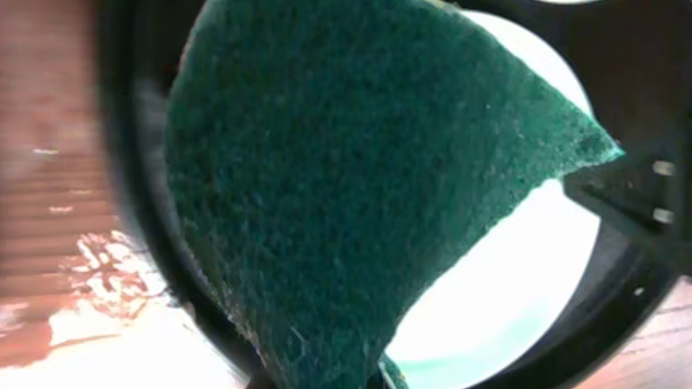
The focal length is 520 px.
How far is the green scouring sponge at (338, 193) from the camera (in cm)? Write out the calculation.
True size ~ 4.6 cm
Opposite edges: (185, 52), (433, 281)
Size in pixels = sqrt((433 - 185)**2 + (281 - 52)**2) = 338 px
Distance from the camera = focal length * true size / size in pixels = 520 * 4.6 / 338 = 7.1 cm
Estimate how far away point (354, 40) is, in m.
0.068
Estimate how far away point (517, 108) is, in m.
0.073
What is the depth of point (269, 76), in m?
0.068
